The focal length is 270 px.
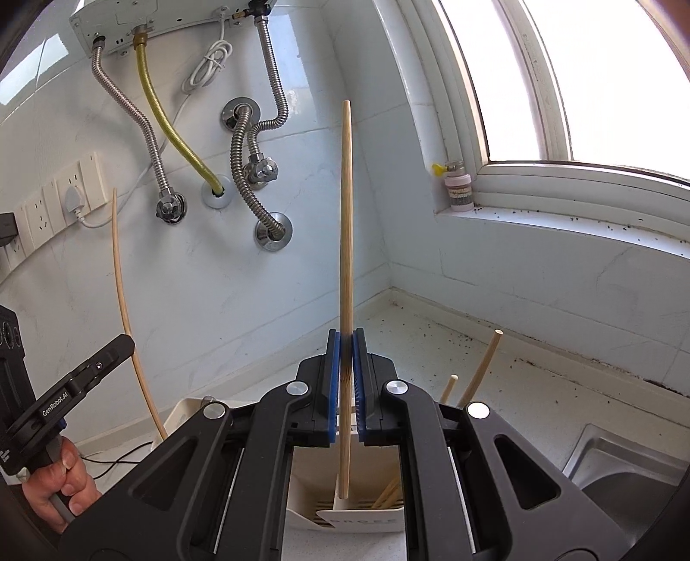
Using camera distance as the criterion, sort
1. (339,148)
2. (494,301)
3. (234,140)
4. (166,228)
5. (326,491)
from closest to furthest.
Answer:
(326,491) → (234,140) → (166,228) → (494,301) → (339,148)

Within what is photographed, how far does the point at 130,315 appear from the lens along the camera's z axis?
0.324 m

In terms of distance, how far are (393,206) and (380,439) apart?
1.519 ft

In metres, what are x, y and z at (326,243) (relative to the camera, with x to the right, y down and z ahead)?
(-0.030, -0.054, 0.490)

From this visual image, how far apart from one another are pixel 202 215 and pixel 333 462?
0.371m

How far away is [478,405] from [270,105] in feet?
1.547

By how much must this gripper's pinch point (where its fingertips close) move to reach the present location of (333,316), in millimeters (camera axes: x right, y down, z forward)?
(-21, 53, 404)

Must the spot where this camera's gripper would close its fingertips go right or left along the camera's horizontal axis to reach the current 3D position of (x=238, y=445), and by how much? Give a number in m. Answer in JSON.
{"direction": "left", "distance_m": 0.033}

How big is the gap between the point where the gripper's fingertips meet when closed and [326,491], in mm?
200

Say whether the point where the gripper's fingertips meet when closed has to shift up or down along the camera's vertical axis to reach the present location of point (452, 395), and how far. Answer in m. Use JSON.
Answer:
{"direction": "down", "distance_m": 0.140}

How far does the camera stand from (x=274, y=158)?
0.402m

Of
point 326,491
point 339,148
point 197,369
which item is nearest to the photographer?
point 326,491

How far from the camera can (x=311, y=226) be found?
46.6 cm

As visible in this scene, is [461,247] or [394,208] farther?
[394,208]

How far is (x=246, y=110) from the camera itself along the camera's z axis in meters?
0.306

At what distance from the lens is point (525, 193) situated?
31.8cm

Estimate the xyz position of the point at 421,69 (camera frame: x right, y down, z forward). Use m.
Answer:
(0.135, -0.344, 0.339)

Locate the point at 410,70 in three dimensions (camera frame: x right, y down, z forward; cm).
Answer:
(11.1, -32.9, 32.9)

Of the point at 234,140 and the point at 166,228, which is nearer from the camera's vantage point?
the point at 234,140

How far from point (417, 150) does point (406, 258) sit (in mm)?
218

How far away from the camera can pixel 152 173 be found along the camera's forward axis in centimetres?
30.2

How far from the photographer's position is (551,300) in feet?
0.921

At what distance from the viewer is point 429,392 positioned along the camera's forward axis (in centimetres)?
34.8

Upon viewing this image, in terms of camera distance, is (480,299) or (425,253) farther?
(425,253)

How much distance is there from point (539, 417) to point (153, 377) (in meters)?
0.610

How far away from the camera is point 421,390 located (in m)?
0.076

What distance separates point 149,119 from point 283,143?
23.3 centimetres
